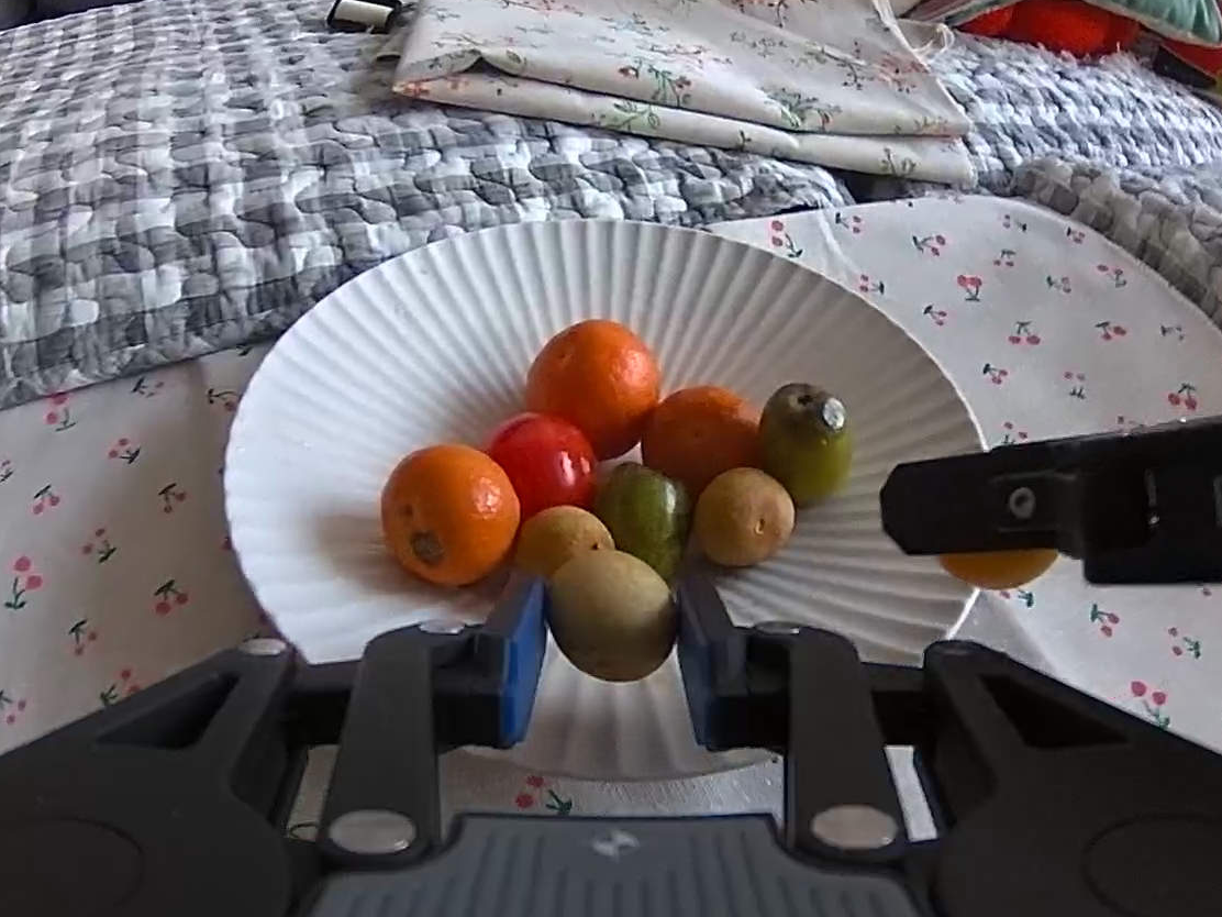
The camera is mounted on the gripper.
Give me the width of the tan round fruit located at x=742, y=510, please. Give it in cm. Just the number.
2.7
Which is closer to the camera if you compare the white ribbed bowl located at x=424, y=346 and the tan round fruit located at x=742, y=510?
tan round fruit
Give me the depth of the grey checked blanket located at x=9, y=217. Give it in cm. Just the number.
26.7
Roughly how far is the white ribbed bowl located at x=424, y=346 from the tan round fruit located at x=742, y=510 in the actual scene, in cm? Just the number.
12.1
